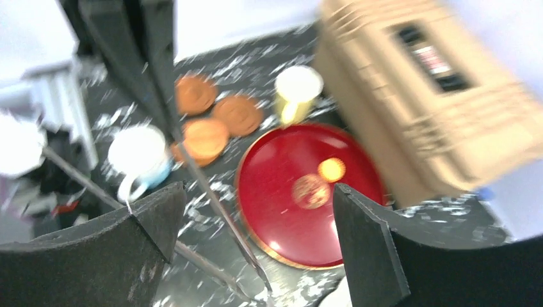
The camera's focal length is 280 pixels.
Could you check which is nearer to the camera, the spot at (385, 222) or the spot at (65, 153)?
Answer: The spot at (385, 222)
Need the closer of the spot at (169, 123) and the spot at (15, 219) to the camera.
Answer: The spot at (169, 123)
Relative to the camera, is the spot at (355, 53) nearer than the spot at (273, 133)? (yes/no)
Answer: Yes
